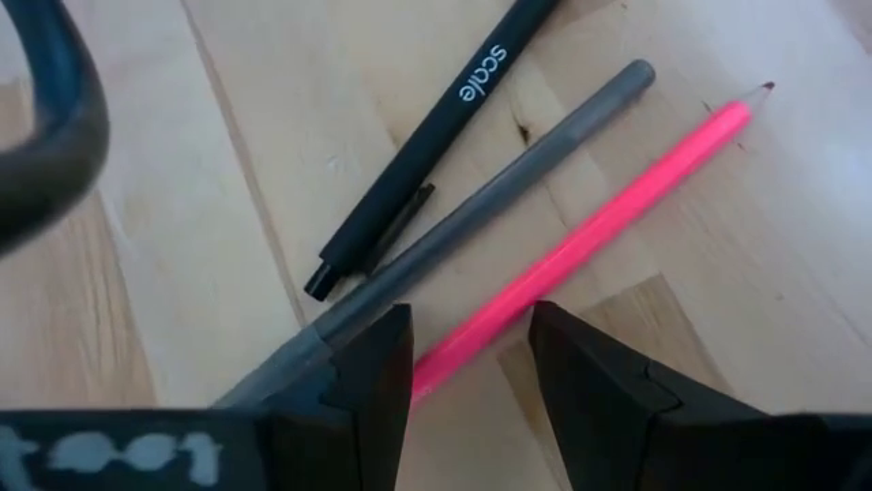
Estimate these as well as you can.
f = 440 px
the black pen seen at 436,137 vertical misalignment, end effector frame (inches; use signs: + is down)	-1.8
end effector lateral offset to the pink pencil seen at 586,246 (inches; use signs: + is right)	0.8
gripper tip distance to the grey pencil seen at 504,198 (inches)	1.3
the black pen seen at 436,137 side relative to gripper (left/right)	left
